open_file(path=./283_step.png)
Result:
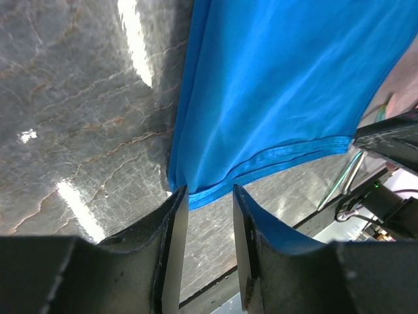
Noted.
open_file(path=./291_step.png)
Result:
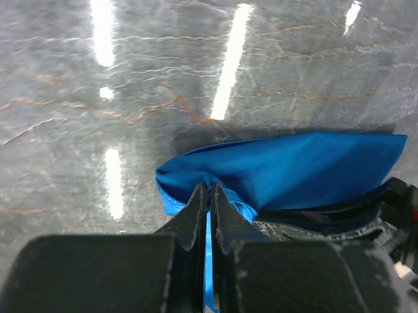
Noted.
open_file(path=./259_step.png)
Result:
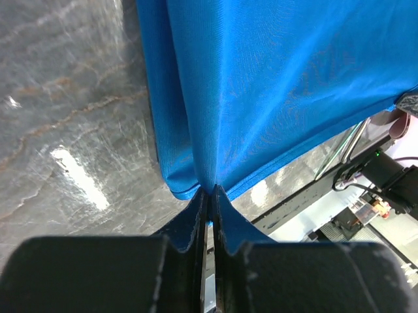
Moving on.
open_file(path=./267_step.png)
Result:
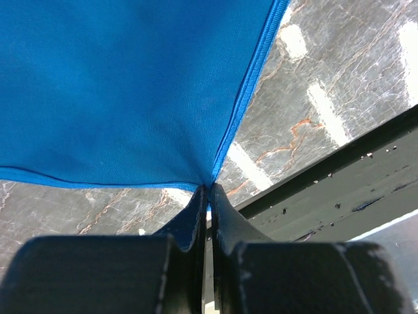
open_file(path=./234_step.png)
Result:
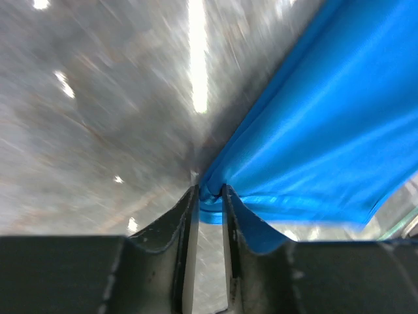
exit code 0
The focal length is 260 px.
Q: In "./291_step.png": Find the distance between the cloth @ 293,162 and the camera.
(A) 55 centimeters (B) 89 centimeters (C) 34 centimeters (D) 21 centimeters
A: (D)
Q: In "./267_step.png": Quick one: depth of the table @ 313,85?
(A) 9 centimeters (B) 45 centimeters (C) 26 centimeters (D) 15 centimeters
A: (D)
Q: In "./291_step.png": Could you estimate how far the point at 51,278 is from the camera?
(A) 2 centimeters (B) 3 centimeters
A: (B)
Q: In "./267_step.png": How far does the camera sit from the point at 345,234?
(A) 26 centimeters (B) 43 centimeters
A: (A)
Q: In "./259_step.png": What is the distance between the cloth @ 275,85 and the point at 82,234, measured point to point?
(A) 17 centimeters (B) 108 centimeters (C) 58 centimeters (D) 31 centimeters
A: (A)
